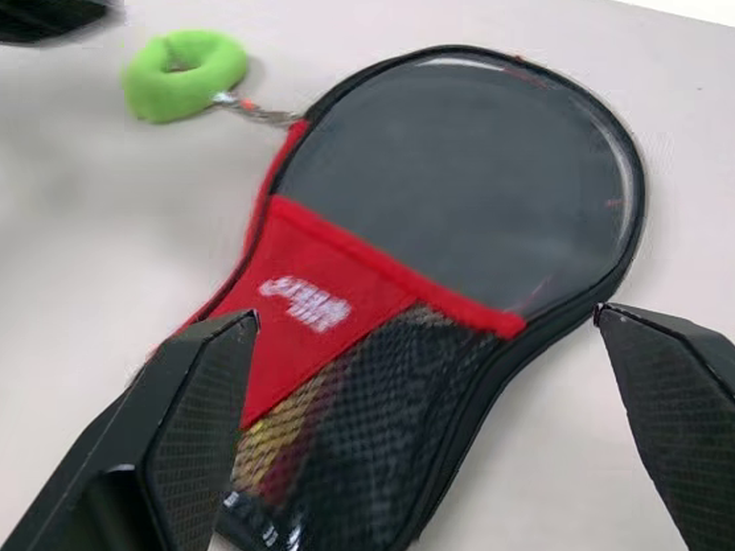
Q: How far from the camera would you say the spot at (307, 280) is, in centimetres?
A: 23 cm
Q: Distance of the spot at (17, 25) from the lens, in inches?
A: 7 in
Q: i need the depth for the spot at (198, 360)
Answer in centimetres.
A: 7 cm
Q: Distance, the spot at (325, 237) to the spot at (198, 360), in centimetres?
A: 17 cm
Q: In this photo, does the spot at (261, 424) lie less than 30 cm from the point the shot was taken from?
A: Yep
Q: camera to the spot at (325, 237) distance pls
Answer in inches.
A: 9 in
